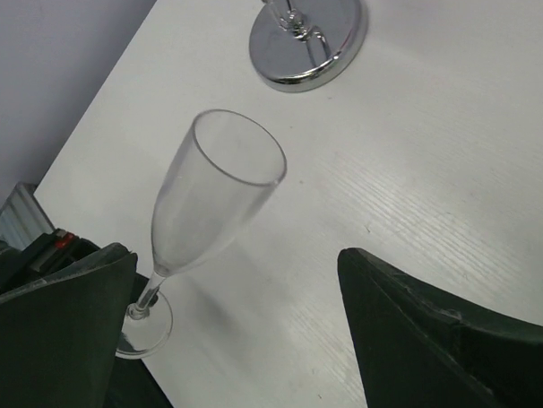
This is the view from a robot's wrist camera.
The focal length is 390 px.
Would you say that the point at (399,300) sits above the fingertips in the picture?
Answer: No.
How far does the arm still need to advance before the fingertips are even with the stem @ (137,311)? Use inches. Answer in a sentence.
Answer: Only counting the approach direction, the stem @ (137,311) is forward of the fingertip plane by 2.2 in.
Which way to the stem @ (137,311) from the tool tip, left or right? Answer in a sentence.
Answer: To line up with the stem @ (137,311), the gripper must shift left.
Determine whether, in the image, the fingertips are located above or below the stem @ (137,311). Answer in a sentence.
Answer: In the image, the fingertips are above the stem @ (137,311).
